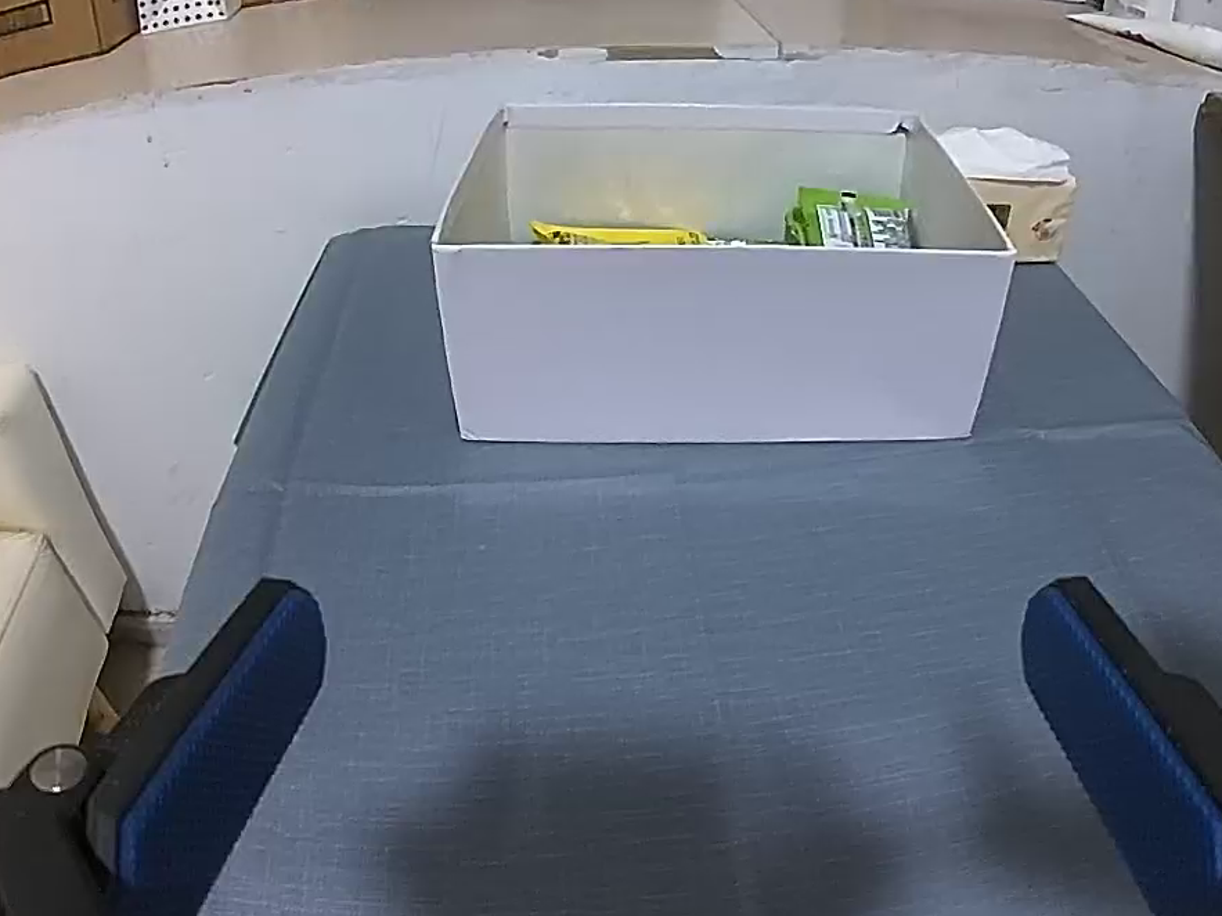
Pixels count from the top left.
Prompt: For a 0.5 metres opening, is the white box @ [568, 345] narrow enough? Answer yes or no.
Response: yes

